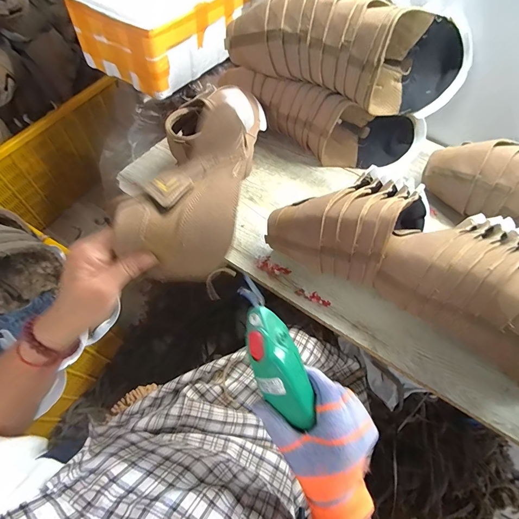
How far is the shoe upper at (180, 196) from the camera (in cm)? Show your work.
Edge pixels: (226, 85), (166, 280)
Actual size: about 22.2 cm
Apparent size = sqrt((226 - 166)^2 + (280 - 85)^2) = 204 px
Focal length: about 310 px
Distance = focal length * actual size / apparent size = 310 * 22.2 / 204 = 33.7 cm
